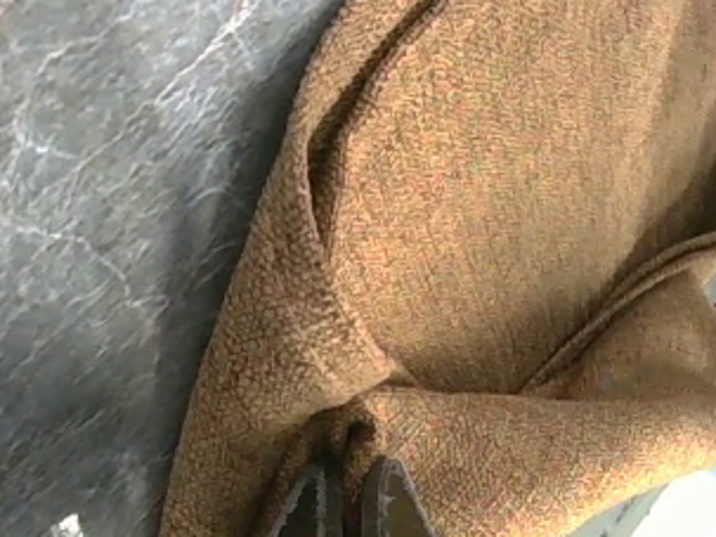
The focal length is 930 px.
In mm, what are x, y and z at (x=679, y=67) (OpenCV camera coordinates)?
(74, -46, 217)

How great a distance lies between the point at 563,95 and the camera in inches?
6.83

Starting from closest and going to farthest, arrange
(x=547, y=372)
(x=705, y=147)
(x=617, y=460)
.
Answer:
(x=617, y=460) → (x=547, y=372) → (x=705, y=147)

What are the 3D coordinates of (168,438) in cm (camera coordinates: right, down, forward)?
(-2.6, 2.3, 12.5)

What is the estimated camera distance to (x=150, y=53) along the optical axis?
9.6cm

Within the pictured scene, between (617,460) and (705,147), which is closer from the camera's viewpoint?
(617,460)

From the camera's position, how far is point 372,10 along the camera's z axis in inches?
4.70

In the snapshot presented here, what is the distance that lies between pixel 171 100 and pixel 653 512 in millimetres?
428

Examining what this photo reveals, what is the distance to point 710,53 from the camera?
0.23m

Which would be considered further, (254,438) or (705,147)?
(705,147)

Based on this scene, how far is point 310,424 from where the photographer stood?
140 millimetres

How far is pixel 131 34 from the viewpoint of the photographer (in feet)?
0.31

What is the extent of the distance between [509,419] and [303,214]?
0.247 ft

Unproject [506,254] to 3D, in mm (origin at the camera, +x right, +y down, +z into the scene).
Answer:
(29, -2, 183)

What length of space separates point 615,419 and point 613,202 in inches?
2.04

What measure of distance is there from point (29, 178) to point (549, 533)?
127 millimetres

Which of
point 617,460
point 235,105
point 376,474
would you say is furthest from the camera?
point 617,460

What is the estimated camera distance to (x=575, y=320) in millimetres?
228

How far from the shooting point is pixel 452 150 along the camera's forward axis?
0.15m

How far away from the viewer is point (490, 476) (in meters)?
0.17

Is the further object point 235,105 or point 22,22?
point 235,105

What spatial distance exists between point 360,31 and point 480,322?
83mm
